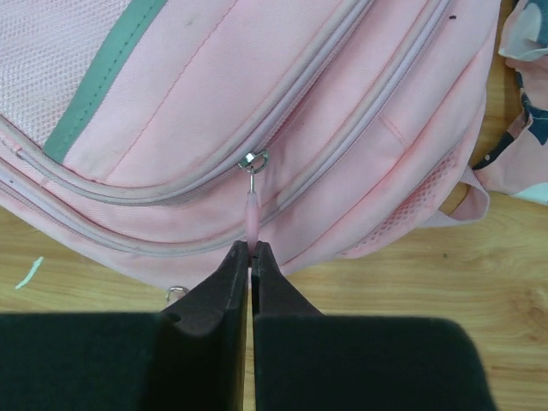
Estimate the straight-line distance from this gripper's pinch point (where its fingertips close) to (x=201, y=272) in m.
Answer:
0.048

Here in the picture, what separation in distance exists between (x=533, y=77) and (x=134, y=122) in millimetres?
273

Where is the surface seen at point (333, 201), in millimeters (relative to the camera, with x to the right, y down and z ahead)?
(26, -2, 161)

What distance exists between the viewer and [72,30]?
138 millimetres

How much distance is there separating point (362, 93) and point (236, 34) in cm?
5.1

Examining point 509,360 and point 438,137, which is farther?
point 509,360

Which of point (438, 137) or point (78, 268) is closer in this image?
point (438, 137)

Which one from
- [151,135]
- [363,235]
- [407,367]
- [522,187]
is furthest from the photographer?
[522,187]

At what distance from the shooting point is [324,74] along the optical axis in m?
0.139

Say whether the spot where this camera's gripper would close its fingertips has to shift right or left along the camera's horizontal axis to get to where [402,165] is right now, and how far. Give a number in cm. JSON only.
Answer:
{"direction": "right", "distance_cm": 6.3}

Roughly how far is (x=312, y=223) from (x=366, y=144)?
42 mm

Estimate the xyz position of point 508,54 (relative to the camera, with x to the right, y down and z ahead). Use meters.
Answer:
(0.152, -0.098, 0.239)

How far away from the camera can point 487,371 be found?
26.8cm

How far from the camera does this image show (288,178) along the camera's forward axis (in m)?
0.153

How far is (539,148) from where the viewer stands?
0.250 meters

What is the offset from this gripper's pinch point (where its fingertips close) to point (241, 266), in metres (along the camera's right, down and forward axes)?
(-0.002, 0.000, -0.037)

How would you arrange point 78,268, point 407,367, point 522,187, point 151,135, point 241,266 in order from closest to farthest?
point 407,367, point 241,266, point 151,135, point 522,187, point 78,268

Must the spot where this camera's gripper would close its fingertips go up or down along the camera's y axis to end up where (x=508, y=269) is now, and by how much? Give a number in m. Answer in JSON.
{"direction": "down", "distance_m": 0.028}

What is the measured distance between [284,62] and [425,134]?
2.66 inches

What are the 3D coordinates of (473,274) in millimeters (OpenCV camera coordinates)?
(146, 50, 270)

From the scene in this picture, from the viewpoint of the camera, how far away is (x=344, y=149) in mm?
145

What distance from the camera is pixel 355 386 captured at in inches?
1.17

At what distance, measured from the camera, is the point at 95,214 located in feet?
0.543

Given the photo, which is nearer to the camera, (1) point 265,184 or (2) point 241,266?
(2) point 241,266

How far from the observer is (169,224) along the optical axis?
0.552 ft

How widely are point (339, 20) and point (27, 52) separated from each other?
0.398 feet

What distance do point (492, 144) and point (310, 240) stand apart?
18.5 centimetres
